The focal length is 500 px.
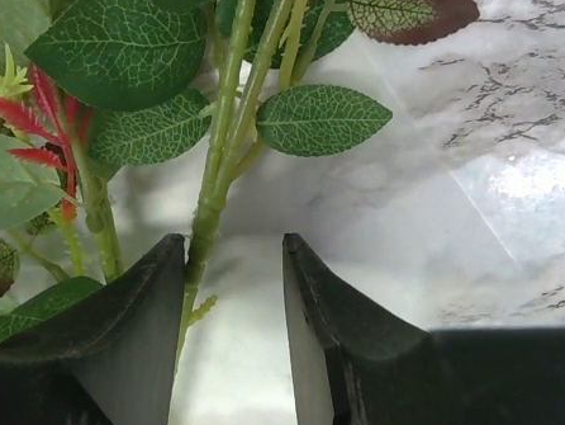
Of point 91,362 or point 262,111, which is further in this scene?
point 262,111

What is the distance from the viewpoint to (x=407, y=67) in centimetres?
12.5

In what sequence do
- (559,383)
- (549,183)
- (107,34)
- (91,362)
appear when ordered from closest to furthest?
1. (559,383)
2. (91,362)
3. (107,34)
4. (549,183)

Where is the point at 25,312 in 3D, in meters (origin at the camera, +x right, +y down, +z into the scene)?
(-0.069, 0.027, 0.131)

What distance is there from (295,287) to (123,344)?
0.135ft

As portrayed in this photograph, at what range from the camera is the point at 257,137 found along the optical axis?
13.5cm

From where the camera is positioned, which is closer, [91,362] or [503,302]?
[91,362]

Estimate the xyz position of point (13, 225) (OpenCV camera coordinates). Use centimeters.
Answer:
(-6.6, 0.3, 11.9)

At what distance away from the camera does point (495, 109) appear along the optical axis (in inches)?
4.90

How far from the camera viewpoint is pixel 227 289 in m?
0.167

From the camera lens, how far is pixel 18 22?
0.353 ft

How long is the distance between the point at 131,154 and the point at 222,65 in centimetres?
3.3

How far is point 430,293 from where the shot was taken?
0.494 ft

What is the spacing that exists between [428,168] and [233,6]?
66 millimetres

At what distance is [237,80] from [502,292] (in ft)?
0.310

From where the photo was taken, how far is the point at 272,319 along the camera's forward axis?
0.551 ft

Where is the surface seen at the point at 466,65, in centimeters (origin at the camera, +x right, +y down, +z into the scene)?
(4.5, -3.6, 12.1)

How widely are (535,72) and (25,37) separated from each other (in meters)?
0.120

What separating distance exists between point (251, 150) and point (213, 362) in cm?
8.5

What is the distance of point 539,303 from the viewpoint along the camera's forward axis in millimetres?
144

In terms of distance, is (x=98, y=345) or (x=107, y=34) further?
(x=107, y=34)

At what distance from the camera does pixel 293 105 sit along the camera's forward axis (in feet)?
0.400

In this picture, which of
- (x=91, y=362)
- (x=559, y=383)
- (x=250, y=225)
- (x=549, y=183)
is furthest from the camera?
(x=250, y=225)
